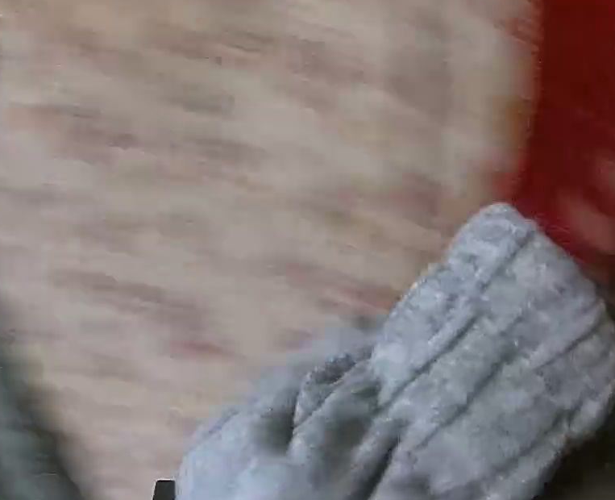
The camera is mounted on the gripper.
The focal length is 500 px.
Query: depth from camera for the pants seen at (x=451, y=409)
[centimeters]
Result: 8.2 centimetres.
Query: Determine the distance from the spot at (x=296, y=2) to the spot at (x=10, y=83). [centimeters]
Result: 30.0 centimetres.
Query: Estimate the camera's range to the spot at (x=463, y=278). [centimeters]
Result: 10.2 centimetres.
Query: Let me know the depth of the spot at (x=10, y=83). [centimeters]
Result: 43.3 centimetres.
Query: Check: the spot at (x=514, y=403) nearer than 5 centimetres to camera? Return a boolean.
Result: False
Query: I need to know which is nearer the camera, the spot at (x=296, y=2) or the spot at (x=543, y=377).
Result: The spot at (x=543, y=377).
